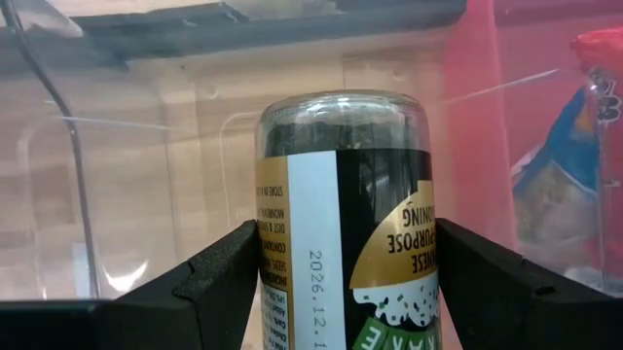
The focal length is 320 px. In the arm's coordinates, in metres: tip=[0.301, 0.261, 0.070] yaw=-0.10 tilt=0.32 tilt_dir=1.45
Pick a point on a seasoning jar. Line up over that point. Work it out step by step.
Seasoning jar: at (346, 214)
Where the gripper would land: (343, 233)
Gap right in the picture ≈ -0.002 m
Gap up in the picture ≈ 0.010 m
Picture right, in the arm's axes = (cos(yaw), sin(yaw)) = (cos(-0.10), sin(-0.10)) = (0.995, -0.100)
Picture up, in the arm's axes = (-sin(yaw), cos(yaw)) = (0.100, 0.995)
Move = gap right × picture right + gap up × picture up = -0.002 × (0.995, -0.100) + 0.010 × (0.100, 0.995) = (-0.001, 0.010) m
New position = tip + move = (0.301, 0.261) + (-0.001, 0.010) = (0.300, 0.271) m
Length of the move = √((-0.001)² + 0.010²) = 0.010 m
Lined up already (within 0.02 m)? 0.010 < 0.02, so yes
